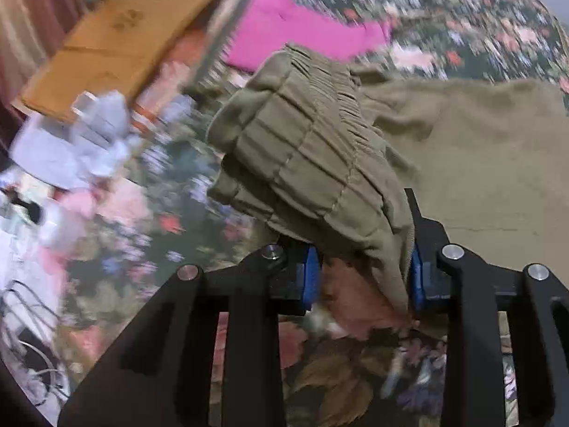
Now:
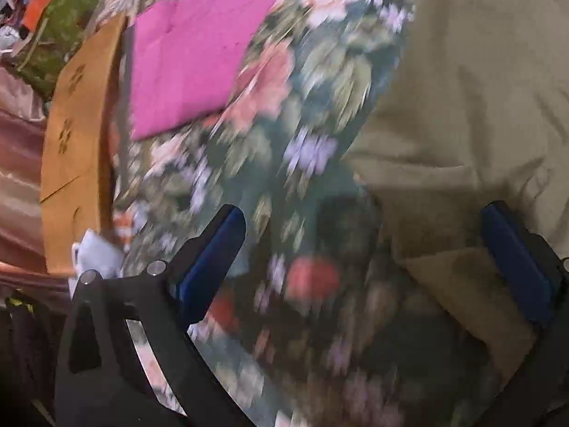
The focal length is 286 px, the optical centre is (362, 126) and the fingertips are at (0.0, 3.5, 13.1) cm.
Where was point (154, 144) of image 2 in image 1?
[235, 73]
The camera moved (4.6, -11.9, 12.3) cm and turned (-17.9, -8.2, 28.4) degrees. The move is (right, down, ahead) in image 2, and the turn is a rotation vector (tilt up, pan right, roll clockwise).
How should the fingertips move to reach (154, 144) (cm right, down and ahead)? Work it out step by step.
In image 1: (235, 73)
Lens distortion: significant, but it mostly cancels in the depth
Corrected for the turn = (235, 73) rotated by (17.9, 8.2, -28.4) degrees = (241, 43)
Disparity in y = 43 - 144 = -101 px
Pixels from centre = 43 - 126 = -83 px
Depth = (focal length · move down - pixels from centre · move ahead) / disparity = (286 · (-11.9) - (-83) · 12.3) / (-101) = (-3403.4 - (-1020.9)) / (-101) = -2382.5 / (-101) = 23.6 cm
Right of the camera ≈ -21.3 cm
Down from the camera ≈ 1.8 cm
From the fingertips = (right, down, depth) - fingertips = (-21.3, 1.8, 23.6) - (0.0, 3.5, 13.1) = (-21.3, -1.7, 10.5) cm
Between the fingers? no
